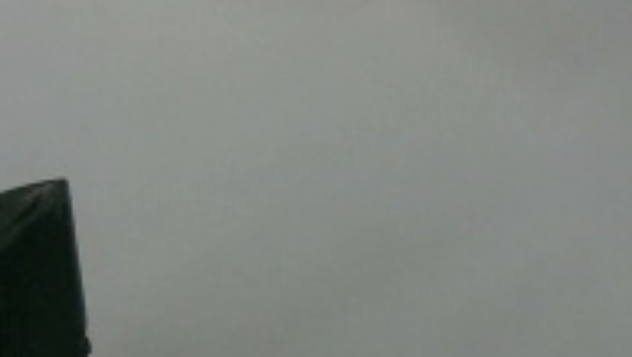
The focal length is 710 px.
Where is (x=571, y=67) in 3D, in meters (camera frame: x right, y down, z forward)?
(0.092, -0.040, 0.249)

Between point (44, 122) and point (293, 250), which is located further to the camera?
point (44, 122)

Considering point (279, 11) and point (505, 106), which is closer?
point (505, 106)

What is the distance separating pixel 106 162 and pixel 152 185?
2.1 cm

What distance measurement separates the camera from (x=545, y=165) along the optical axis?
0.717 ft

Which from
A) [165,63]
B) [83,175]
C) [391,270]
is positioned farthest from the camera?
[165,63]

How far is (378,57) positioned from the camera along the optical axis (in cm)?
26.3

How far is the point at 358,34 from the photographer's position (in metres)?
0.274

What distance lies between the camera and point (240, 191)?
22.2 centimetres

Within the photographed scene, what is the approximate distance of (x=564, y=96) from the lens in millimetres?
239

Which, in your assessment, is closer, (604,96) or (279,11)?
(604,96)

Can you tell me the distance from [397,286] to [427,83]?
86 millimetres

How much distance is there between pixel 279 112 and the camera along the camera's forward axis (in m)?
0.247

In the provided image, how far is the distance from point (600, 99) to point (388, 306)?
0.109 metres

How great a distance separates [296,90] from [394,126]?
0.132 feet

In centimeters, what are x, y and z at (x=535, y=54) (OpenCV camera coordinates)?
(8.1, -4.6, 25.6)

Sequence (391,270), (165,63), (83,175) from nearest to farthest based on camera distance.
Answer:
(391,270)
(83,175)
(165,63)

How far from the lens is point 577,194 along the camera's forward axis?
8.23 inches

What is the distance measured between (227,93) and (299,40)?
3.8 cm

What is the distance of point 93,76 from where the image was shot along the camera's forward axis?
270 millimetres

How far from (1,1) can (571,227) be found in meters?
0.255

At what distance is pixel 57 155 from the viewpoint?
0.242 metres

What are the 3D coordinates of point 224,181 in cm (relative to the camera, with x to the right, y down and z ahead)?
(-2.8, 0.1, 22.6)
